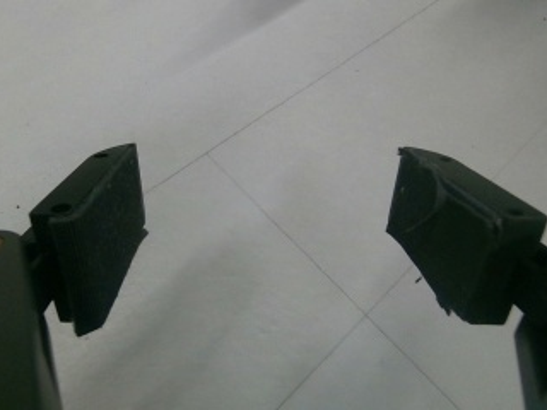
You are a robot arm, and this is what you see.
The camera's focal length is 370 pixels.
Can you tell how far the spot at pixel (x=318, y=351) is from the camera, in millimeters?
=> Around 130 mm
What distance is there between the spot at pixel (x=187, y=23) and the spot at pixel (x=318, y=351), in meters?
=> Around 0.179 m
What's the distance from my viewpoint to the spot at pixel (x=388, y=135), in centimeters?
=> Around 17.8 cm
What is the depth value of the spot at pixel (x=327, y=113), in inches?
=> Around 7.1 in
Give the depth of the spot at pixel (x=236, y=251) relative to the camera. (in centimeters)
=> Around 14.3 cm
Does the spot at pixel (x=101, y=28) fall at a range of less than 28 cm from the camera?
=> Yep
